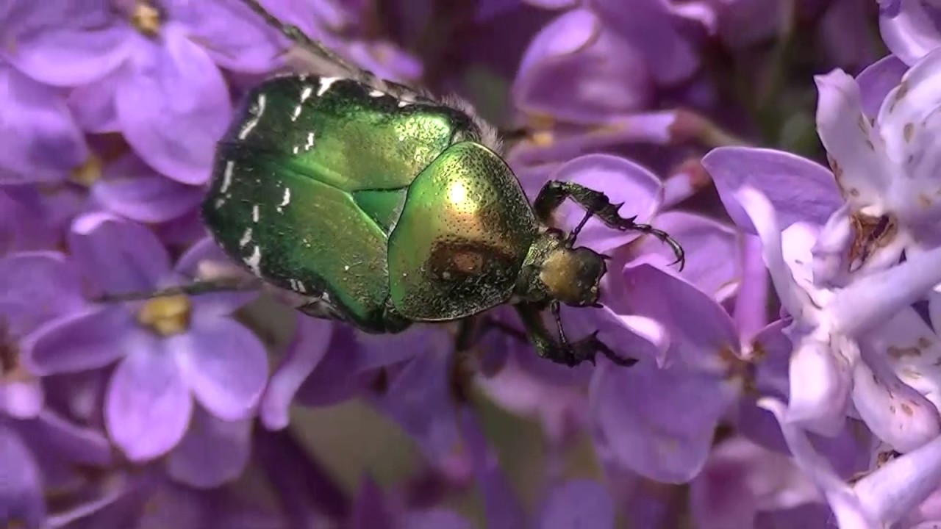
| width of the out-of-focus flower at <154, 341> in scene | 1.2 centimeters |
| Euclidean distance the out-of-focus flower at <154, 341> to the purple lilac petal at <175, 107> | 1.1 centimeters |
